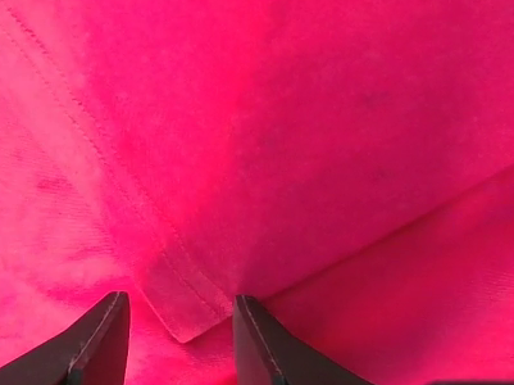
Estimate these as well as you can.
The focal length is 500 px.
> Depth reading at the pink cloth at (335, 130)? Give it in cm. Answer in a sentence.
Looking through the camera, the pink cloth at (335, 130) is about 11.9 cm away.
> How far is the pink cloth at (335, 130) displaced sideways from the gripper fingers? Give it in cm. Answer in a sentence.
The left-right offset of the pink cloth at (335, 130) with respect to the end effector is 3.8 cm right.
